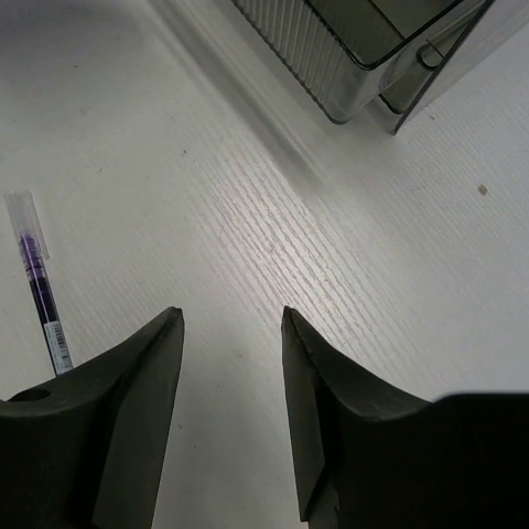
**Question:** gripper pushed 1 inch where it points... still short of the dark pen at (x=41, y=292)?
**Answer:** yes

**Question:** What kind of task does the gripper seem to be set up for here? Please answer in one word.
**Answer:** Grasping

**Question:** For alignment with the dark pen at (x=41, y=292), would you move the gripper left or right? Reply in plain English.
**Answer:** To reach the dark pen at (x=41, y=292), the hand has to go left.

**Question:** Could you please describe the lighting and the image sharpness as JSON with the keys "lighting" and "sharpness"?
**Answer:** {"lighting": "dim and uneven, with a soft sheen on the surface", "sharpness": "slightly soft"}

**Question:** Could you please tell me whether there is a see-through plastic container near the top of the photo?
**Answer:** Yes, there is a see-through plastic container near the top.

